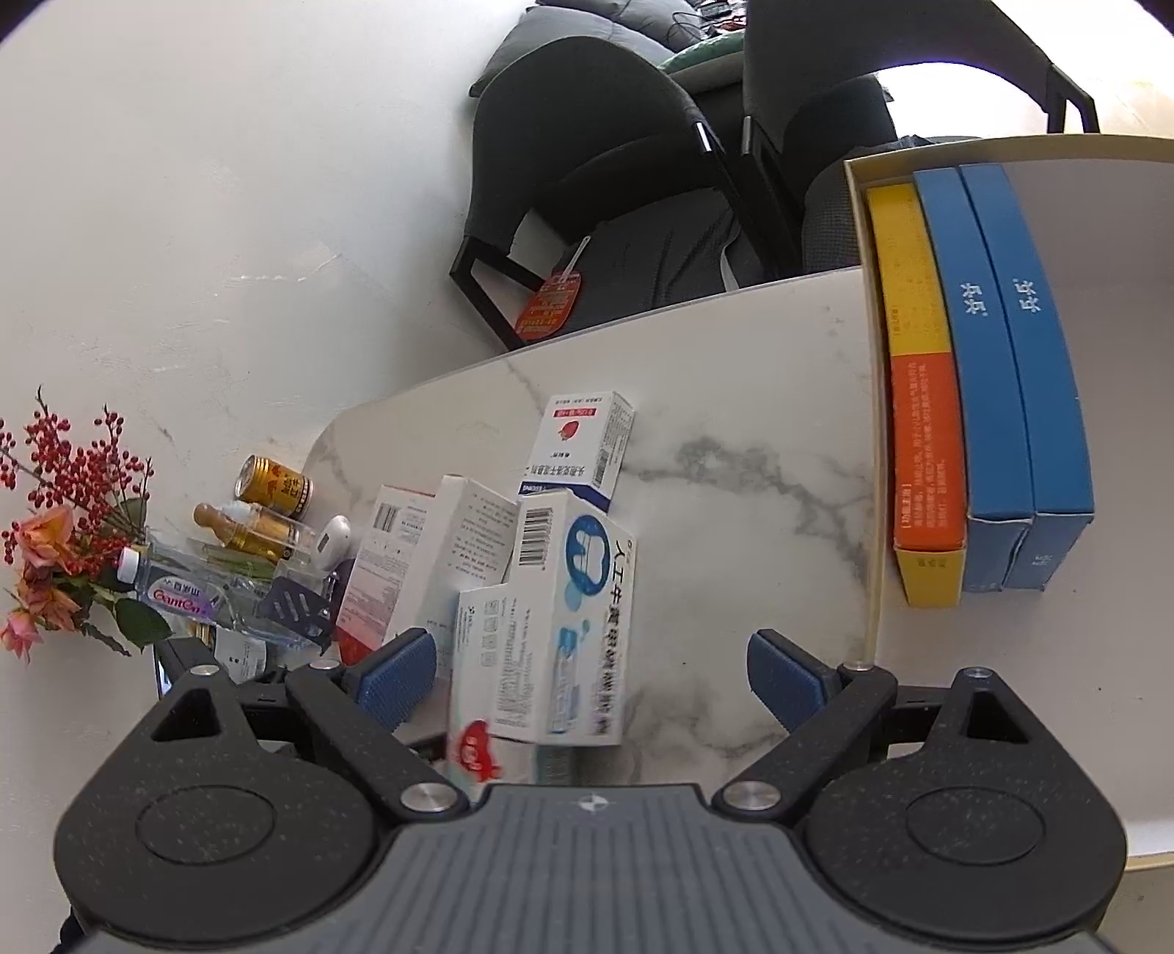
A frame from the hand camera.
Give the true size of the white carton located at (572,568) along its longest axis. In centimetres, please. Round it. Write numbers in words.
Thirteen centimetres
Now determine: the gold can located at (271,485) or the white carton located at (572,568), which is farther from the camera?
The gold can
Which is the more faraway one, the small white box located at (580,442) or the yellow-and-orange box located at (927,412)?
The small white box
